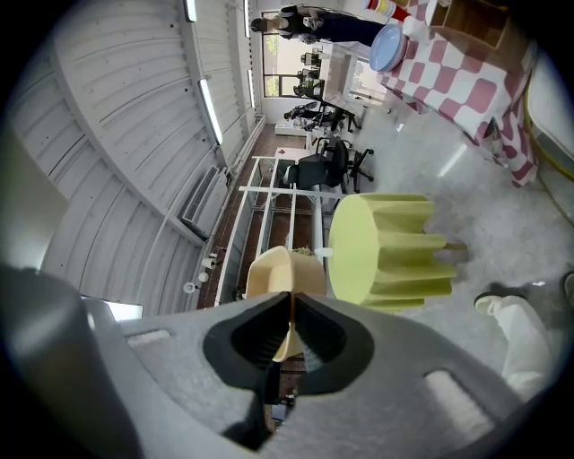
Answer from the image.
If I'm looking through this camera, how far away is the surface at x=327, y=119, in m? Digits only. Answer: 1.9
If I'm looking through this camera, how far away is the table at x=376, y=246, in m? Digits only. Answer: 0.5
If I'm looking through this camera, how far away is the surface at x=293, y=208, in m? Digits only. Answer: 2.3
